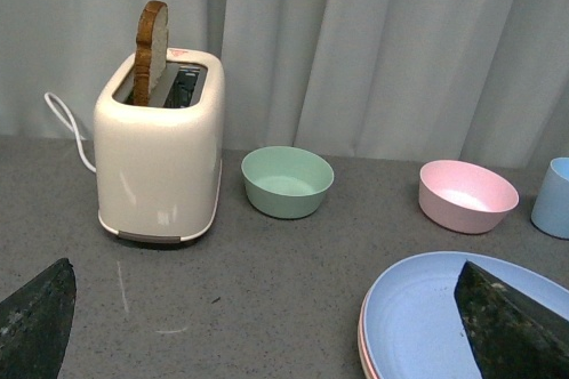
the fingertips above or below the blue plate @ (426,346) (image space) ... above
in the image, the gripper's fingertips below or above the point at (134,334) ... above
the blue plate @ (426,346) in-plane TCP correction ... 7.0in to the right, then 10.3in down
